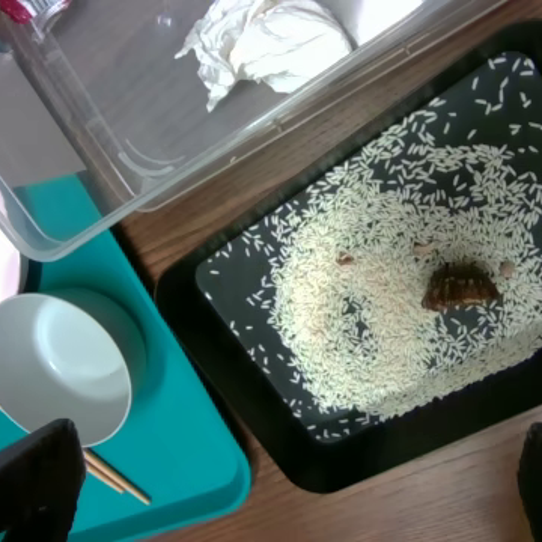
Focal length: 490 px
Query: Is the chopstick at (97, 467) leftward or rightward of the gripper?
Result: Looks like left.
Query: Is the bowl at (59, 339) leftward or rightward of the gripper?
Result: Looks like left.
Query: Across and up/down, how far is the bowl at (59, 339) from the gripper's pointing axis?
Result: The in-plane displacement from the gripper axis to the bowl at (59, 339) amounts to 18.9 centimeters to the left and 13.7 centimeters down.
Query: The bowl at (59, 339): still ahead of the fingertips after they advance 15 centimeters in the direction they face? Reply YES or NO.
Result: YES
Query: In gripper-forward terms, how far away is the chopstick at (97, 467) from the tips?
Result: Roughly 23.5 centimeters ahead of the tips.
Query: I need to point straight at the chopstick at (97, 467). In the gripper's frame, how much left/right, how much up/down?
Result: Shift 17.4 centimeters to the left and 25.6 centimeters down.
